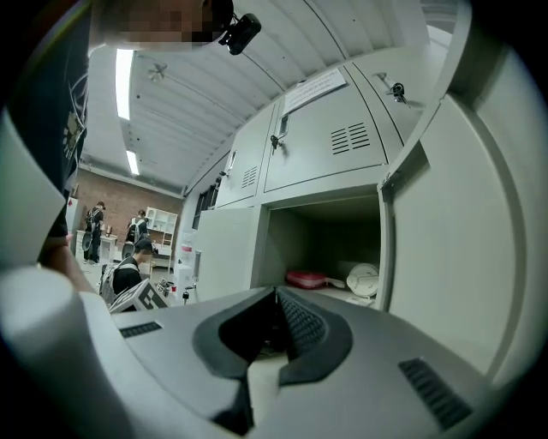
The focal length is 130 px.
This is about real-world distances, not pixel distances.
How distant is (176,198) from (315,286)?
519.2 cm

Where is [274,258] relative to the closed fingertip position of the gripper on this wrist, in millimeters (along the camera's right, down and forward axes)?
(3, 54, 262)

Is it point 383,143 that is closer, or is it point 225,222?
point 383,143

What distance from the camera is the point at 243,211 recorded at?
0.346m

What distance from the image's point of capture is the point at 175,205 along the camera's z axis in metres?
3.895

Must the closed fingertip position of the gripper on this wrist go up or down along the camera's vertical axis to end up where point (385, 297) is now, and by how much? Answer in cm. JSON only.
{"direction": "down", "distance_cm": 3.9}

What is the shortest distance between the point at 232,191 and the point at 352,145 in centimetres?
38.9

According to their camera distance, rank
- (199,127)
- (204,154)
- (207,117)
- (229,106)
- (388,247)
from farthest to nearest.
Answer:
(204,154) > (199,127) > (207,117) > (229,106) > (388,247)

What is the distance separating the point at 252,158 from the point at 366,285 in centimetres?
51.0

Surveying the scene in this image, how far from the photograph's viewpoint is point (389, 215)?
0.436 feet

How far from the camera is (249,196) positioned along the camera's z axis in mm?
361

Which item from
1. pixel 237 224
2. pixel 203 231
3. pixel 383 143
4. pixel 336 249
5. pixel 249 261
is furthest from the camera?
pixel 336 249

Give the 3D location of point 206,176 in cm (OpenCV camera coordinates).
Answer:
(-162.3, -107.6, 274.9)

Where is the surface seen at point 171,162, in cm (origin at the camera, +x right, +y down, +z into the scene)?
(-259.8, -148.4, 255.6)

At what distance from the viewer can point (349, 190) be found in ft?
0.602

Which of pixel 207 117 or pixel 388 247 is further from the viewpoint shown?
pixel 207 117

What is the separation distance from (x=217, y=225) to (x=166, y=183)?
5138 millimetres

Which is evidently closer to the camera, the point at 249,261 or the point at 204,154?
the point at 249,261

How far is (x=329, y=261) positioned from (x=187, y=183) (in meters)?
4.782

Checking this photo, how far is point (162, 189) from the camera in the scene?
11.510 feet

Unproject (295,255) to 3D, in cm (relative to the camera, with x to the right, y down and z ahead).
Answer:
(7.2, 12.2, 45.3)

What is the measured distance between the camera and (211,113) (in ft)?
4.621

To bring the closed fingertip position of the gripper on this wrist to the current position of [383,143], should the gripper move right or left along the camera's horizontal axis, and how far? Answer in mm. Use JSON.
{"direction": "right", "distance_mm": 174}

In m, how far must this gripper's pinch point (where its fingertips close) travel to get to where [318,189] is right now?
0.175

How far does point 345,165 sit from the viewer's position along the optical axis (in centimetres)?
18.9

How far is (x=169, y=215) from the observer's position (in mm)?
3764

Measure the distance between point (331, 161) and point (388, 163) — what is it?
0.307 feet
